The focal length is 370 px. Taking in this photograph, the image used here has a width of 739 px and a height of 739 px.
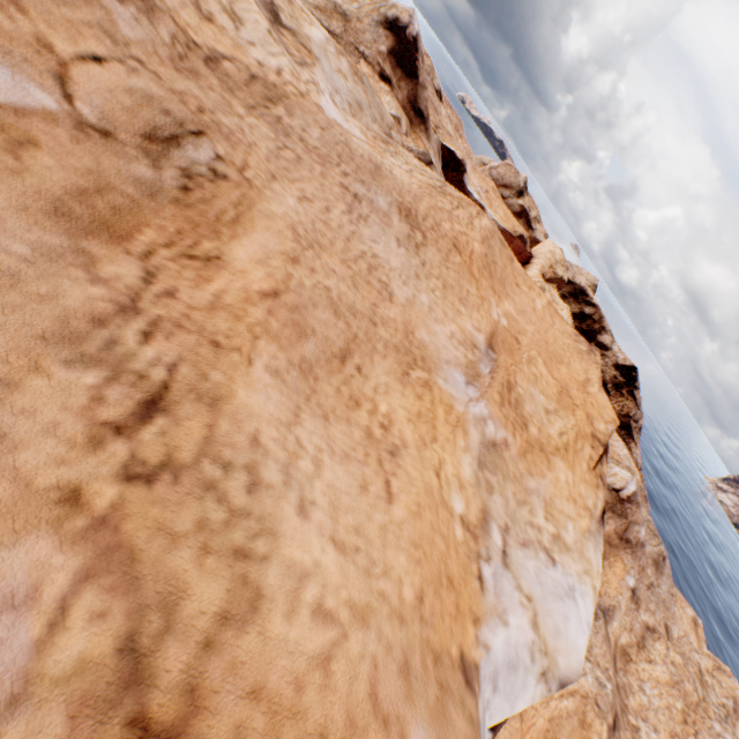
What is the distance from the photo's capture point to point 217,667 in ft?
6.97

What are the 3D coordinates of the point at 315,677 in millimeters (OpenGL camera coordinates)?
(-325, -1862, -2236)

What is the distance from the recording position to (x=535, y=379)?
26.3 ft

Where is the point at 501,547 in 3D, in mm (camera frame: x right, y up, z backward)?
(1845, -2490, -5156)

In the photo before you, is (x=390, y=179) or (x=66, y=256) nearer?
(x=66, y=256)

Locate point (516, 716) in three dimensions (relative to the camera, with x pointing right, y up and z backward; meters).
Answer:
(5.16, -12.16, -12.95)

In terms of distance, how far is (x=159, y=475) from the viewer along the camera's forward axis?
2.63 m

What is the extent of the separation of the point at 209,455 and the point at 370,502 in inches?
60.9

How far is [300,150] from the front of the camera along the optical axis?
626 cm

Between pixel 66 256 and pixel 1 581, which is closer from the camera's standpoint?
pixel 1 581

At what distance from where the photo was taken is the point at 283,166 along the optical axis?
19.1 ft

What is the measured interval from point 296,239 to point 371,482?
3.46 meters

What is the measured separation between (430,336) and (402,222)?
261cm

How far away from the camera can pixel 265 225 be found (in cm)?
498

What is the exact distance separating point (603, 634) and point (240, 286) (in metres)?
22.1

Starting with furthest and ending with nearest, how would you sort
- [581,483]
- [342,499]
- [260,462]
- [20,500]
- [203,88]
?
[581,483] → [203,88] → [342,499] → [260,462] → [20,500]

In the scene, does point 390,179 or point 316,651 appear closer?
point 316,651

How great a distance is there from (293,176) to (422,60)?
58.7 feet

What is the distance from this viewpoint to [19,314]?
2732mm

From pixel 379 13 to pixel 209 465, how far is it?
71.7 ft

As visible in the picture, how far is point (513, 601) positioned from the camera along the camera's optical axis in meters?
4.66

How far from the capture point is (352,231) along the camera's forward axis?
6352mm

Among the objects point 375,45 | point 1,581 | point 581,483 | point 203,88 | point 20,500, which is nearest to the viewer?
point 1,581
